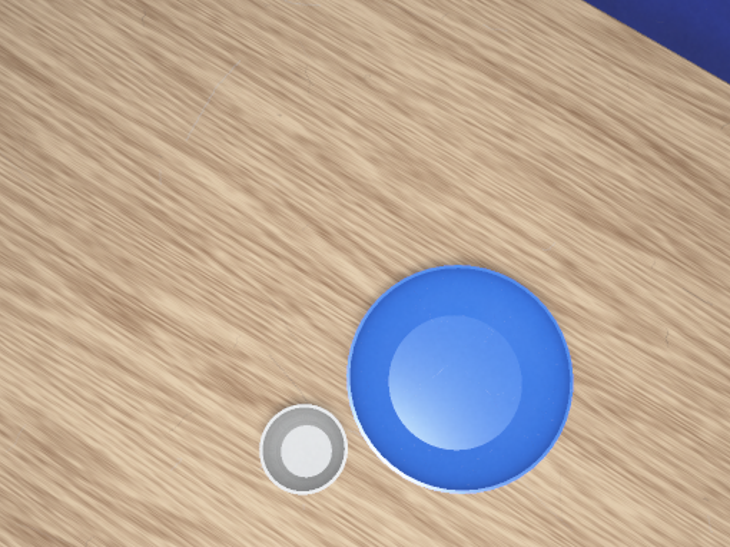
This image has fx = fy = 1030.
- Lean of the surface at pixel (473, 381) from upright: 90°
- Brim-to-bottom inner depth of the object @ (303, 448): 3.1 cm
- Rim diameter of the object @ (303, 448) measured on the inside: 4.4 cm
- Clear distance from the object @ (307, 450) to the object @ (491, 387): 0.8 cm
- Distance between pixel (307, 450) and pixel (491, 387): 11.1 cm
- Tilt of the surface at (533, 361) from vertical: 50°
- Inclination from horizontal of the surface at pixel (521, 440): 44°
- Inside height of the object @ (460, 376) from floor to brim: 2.9 cm
